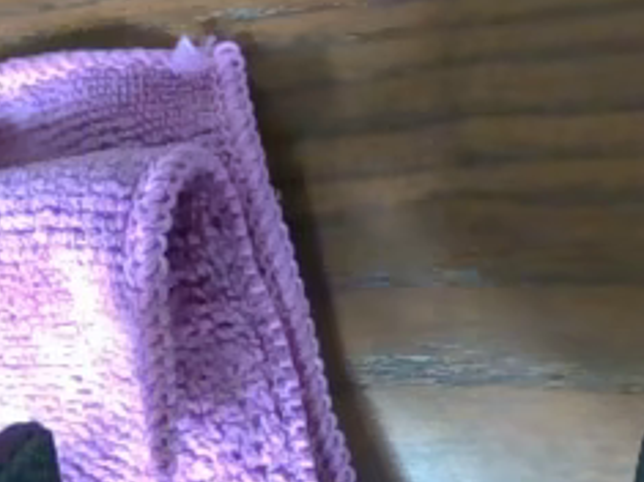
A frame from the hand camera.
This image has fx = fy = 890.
- pixel (280, 308) camera distance: 13 centimeters
- pixel (374, 201) camera distance: 13 centimeters
- pixel (450, 305) camera distance: 13 centimeters
- pixel (64, 453) camera distance: 14 centimeters
- pixel (220, 138) camera distance: 13 centimeters
- pixel (215, 297) camera distance: 13 centimeters
- point-to-point distance pixel (475, 382)–pixel (280, 308): 3 centimeters
